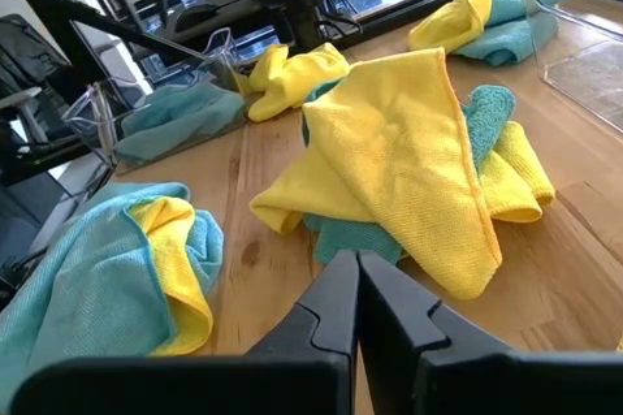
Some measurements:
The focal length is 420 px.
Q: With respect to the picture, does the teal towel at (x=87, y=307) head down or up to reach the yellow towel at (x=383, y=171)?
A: Up
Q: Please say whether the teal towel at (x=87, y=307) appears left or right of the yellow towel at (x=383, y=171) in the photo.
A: Left
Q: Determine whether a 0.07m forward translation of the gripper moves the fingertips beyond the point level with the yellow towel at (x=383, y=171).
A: No
